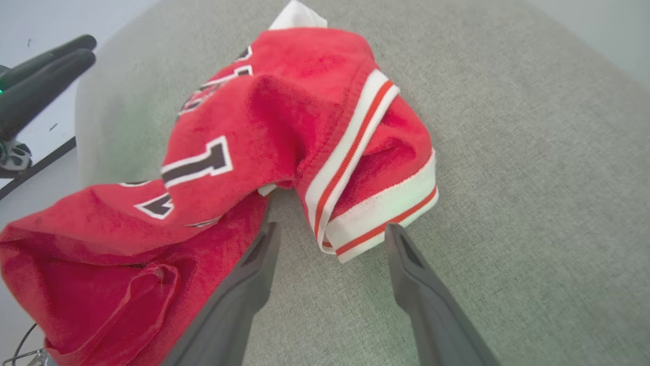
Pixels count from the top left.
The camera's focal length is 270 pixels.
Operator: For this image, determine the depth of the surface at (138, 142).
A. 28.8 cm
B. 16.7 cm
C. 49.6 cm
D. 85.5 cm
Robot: A. 28.8 cm
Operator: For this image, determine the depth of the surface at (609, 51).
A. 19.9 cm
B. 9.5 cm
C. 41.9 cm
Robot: A. 19.9 cm
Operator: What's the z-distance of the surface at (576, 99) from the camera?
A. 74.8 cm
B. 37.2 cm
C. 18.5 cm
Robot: C. 18.5 cm
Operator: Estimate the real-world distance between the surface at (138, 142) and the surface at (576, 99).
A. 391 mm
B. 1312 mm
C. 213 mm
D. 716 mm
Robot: A. 391 mm
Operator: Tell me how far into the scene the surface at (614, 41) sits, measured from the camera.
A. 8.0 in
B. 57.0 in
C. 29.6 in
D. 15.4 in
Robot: A. 8.0 in
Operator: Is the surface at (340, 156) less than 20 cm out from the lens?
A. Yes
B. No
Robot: A. Yes
